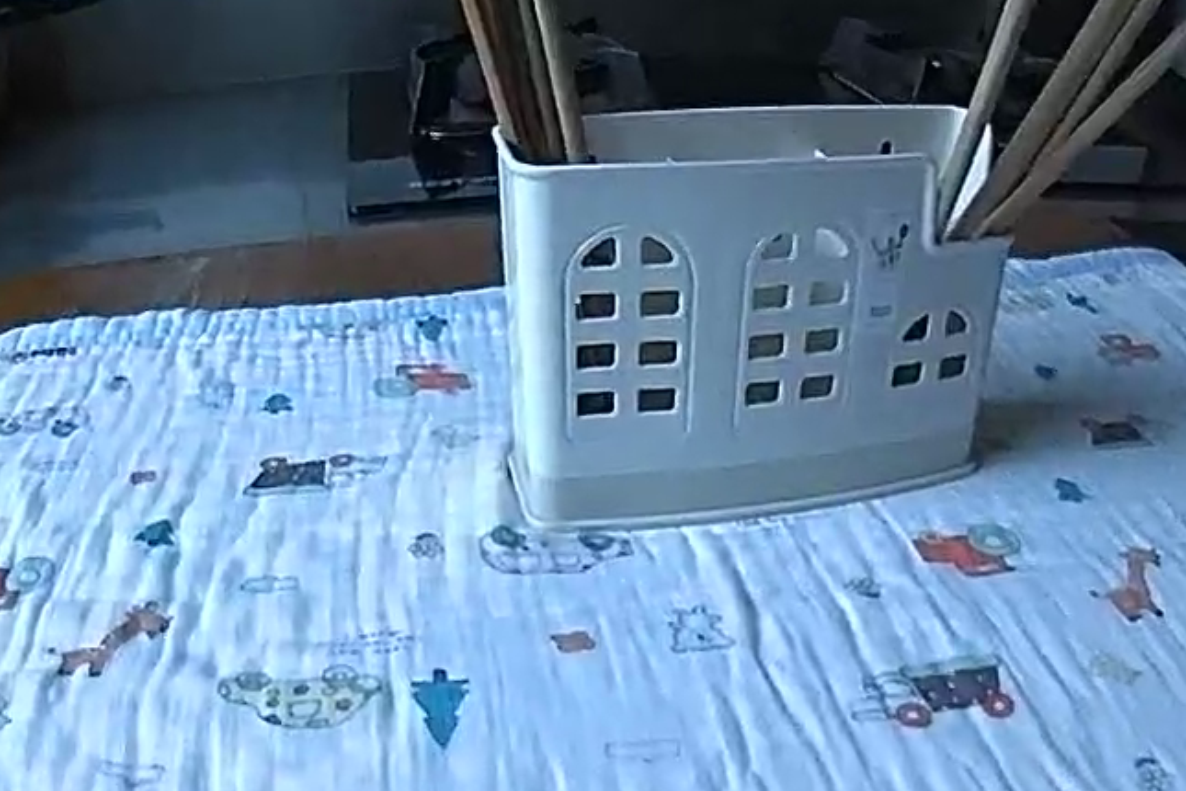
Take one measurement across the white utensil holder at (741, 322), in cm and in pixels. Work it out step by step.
True size ≈ 15.6 cm
Opposite edges: (749, 108), (767, 511)
Apparent size = √((767 − 749)² + (511 − 108)²) = 403 px
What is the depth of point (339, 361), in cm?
54.6
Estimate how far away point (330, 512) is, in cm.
44.2
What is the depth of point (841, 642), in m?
0.368
